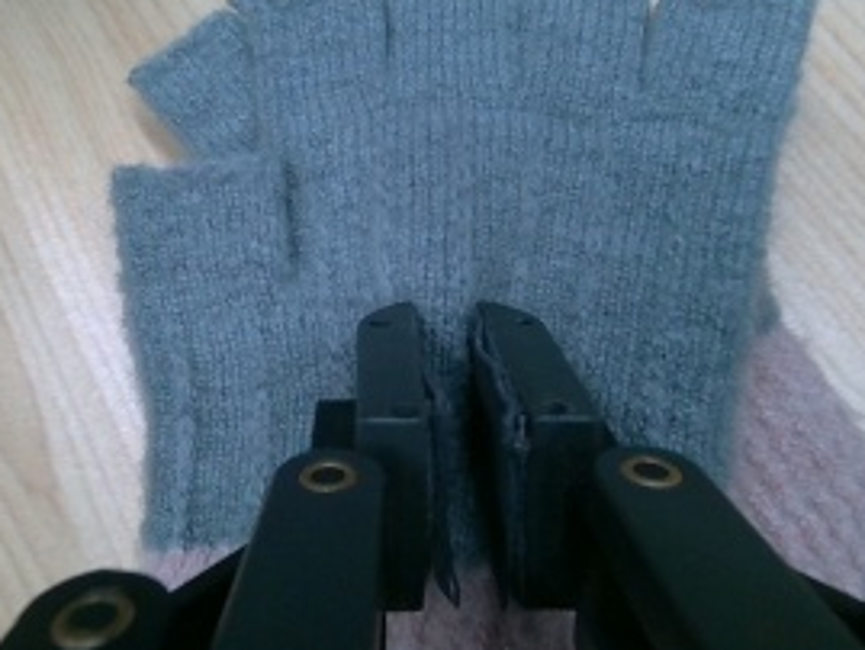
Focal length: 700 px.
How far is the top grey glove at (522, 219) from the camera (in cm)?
10.9
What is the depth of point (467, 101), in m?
0.111
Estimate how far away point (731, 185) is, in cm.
10.3
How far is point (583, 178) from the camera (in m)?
0.109
